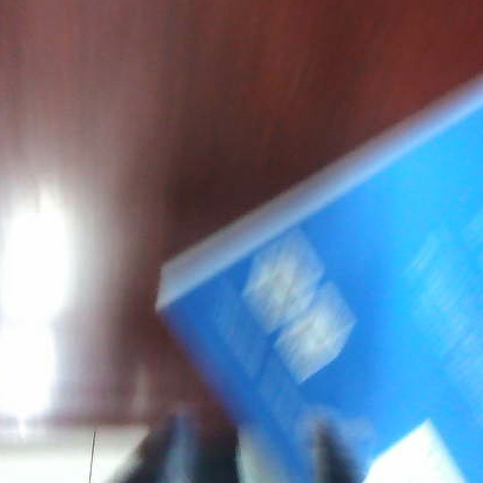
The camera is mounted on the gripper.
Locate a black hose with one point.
There isn't a black hose in this view.
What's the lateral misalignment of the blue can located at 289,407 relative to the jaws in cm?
I can't spot any blue can.
